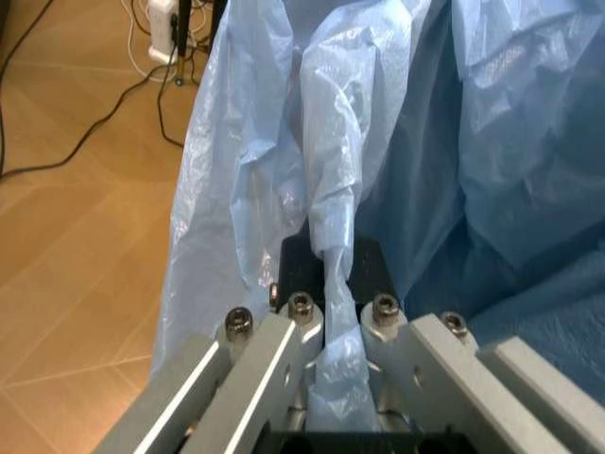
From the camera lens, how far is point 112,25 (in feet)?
3.763

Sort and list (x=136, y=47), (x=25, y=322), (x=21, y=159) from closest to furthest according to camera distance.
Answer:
1. (x=25, y=322)
2. (x=21, y=159)
3. (x=136, y=47)

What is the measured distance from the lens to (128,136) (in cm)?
94.8

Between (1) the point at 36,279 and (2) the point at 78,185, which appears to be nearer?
(1) the point at 36,279

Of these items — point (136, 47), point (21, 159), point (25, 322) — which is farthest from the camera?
point (136, 47)

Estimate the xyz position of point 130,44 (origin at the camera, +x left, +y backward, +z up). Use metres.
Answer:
(0.628, -1.127, 0.519)

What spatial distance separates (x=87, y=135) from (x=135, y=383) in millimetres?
593

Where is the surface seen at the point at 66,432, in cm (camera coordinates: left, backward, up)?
(45.9, -60.0, -29.6)

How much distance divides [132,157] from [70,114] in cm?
21.9

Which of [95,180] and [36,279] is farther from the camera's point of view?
[95,180]

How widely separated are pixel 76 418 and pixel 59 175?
49.7 cm

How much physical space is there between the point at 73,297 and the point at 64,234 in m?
0.141

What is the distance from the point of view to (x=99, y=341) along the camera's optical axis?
26.91 inches

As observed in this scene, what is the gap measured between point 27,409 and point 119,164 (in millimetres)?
505

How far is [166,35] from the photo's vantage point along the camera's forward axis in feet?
3.512

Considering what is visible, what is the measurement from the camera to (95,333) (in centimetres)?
68.9

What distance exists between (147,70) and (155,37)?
0.093 meters

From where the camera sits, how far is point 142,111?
3.301 feet

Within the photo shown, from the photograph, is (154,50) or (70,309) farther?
(154,50)

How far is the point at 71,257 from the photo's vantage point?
74.6 cm

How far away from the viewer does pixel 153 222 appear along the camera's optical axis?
84.7 centimetres

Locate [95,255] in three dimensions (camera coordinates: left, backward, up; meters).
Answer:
(0.513, -0.763, -0.045)

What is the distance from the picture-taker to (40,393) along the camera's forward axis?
615 millimetres
